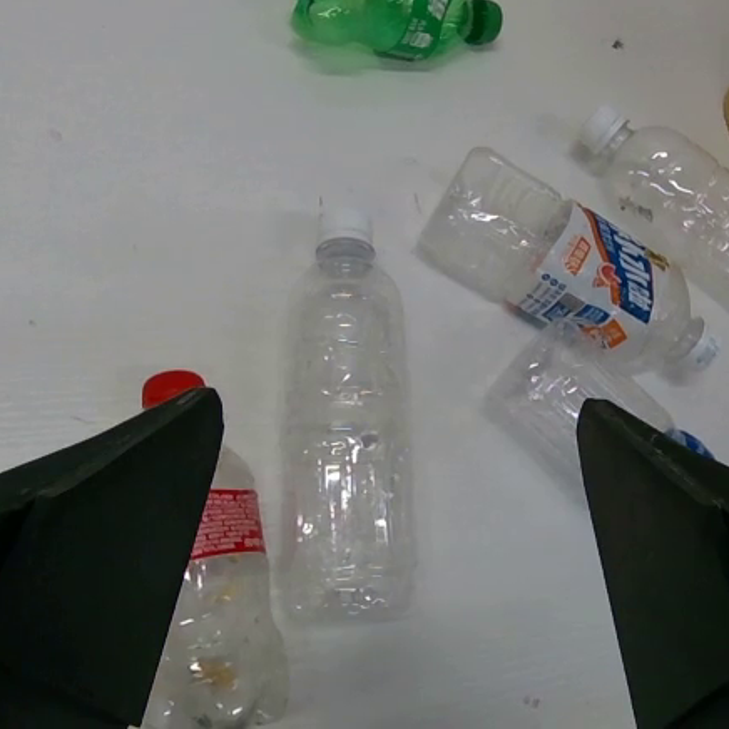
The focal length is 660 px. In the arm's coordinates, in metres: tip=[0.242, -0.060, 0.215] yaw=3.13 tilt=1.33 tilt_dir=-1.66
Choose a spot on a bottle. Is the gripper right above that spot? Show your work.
Bottle: pixel (395, 5)
Going straight down, the gripper lands at: (282, 531)
Error right in the picture ≈ 0.031 m
Error up in the picture ≈ 0.319 m
Picture right, in the arm's axes = (cos(yaw), sin(yaw)) = (cos(3.13), sin(3.13)) = (-1.000, 0.012)
Picture up, in the arm's axes = (-sin(yaw), cos(yaw)) = (-0.012, -1.000)
Move = error right · picture right + error up · picture up = 0.031 · (-1.000, 0.012) + 0.319 · (-0.012, -1.000) = (-0.035, -0.319) m
New position = tip + move = (0.242, -0.060) + (-0.035, -0.319) = (0.207, -0.379) m
Length of the move = √((-0.035)² + (-0.319)²) = 0.321 m
Lined up (within 0.02 m)? 0.321 ≥ 0.02, so no
